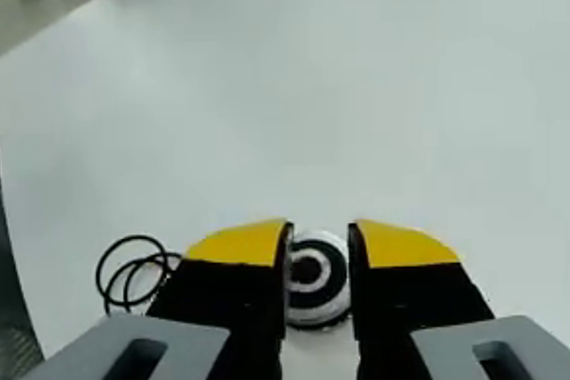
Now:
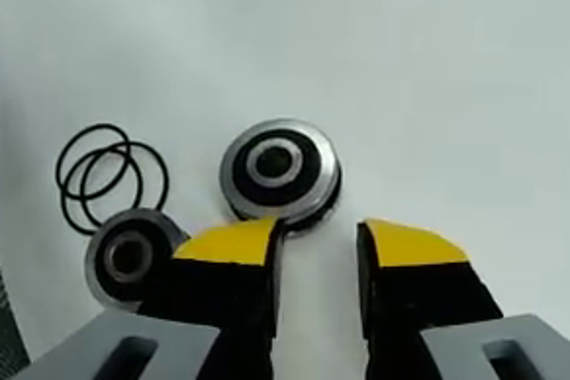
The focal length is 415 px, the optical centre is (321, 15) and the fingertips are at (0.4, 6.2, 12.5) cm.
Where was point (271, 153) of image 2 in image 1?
[303, 262]
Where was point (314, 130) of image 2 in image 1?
[338, 238]
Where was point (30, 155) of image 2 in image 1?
[58, 243]
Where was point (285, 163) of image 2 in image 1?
[315, 271]
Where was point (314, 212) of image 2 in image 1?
[341, 313]
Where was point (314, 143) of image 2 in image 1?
[339, 251]
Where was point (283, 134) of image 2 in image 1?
[314, 244]
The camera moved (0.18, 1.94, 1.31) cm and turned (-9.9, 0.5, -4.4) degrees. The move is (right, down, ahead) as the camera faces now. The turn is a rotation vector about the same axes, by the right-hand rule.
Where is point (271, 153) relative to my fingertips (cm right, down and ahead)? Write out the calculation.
Same point in image 1: (303, 262)
Lens distortion: too large to triangulate
Depth ≈ 13.8 cm
Right of the camera ≈ -1.7 cm
Down from the camera ≈ 4.8 cm
Offset = (right, down, depth) − fingertips = (-1.7, 4.8, 13.8) − (0.4, 6.2, 12.5) = (-2.1, -1.4, 1.3) cm
Between the fingers? maybe
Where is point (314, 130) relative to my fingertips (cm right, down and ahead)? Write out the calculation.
Same point in image 1: (338, 238)
Lens distortion: too large to triangulate
Depth ≈ 14.5 cm
Right of the camera = (x − centre x) × depth / focal length = (314 − 321) × 14.5 / 415 = -0.2 cm
Down from the camera = (y − centre y) × depth / focal length = (130 − 15) × 14.5 / 415 = 4.0 cm
Offset = (right, down, depth) − fingertips = (-0.2, 4.0, 14.5) − (0.4, 6.2, 12.5) = (-0.6, -2.2, 2.0) cm
Between the fingers? no
